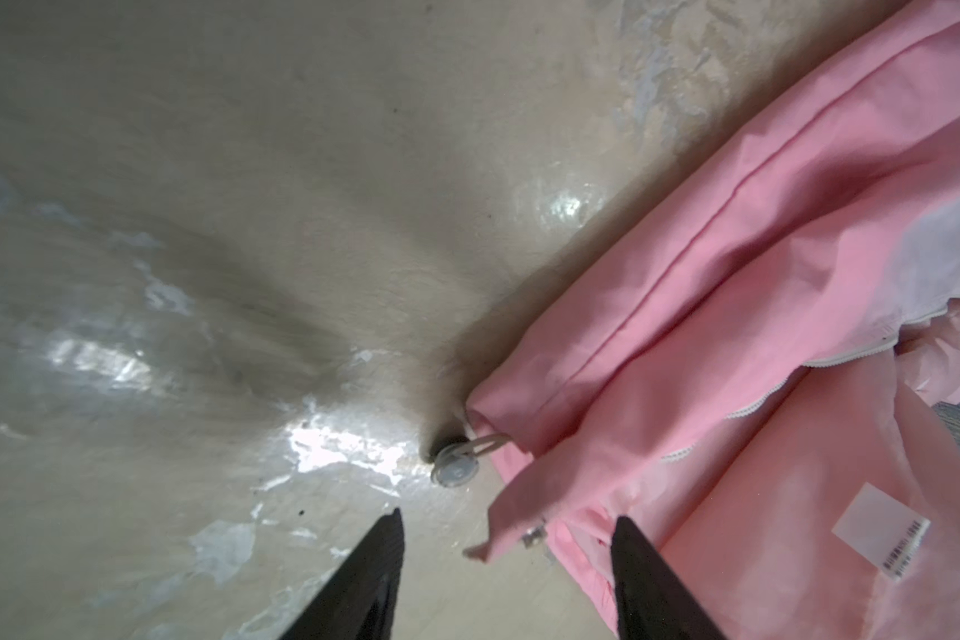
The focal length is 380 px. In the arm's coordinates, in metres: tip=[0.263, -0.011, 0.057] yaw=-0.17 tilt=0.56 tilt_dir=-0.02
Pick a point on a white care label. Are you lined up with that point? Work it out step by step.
White care label: pixel (882, 529)
Going straight down, the gripper lands at: (428, 431)
Gap right in the picture ≈ 0.228 m
Gap up in the picture ≈ -0.097 m
Picture right, in the arm's axes = (cos(yaw), sin(yaw)) = (cos(-0.17), sin(-0.17)) = (0.986, -0.169)
Picture up, in the arm's axes = (-sin(yaw), cos(yaw)) = (0.169, 0.986)
Move = gap right * picture right + gap up * picture up = 0.228 * (0.986, -0.169) + (-0.097) * (0.169, 0.986) = (0.208, -0.134) m
Goal = tip + move = (0.263, -0.011) + (0.208, -0.134) = (0.471, -0.145) m
Length of the move = sqrt(0.208^2 + (-0.134)^2) = 0.247 m
Lined up (within 0.02 m)? 0.247 >= 0.02, so no
